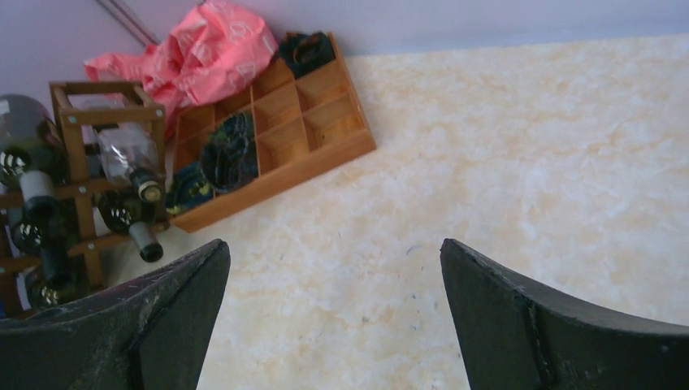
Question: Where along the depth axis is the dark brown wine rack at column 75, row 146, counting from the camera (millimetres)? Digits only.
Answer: 469

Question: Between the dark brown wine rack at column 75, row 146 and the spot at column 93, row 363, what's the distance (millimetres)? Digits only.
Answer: 520

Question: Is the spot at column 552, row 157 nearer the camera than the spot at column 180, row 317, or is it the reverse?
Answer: spot at column 180, row 317

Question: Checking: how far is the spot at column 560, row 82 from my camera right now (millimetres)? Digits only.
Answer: 464

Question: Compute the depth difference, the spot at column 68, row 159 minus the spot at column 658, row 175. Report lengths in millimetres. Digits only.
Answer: 103

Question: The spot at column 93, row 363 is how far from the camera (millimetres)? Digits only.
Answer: 67

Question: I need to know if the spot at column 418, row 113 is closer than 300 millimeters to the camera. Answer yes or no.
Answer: No

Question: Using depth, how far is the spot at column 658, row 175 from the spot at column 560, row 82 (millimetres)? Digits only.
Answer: 167

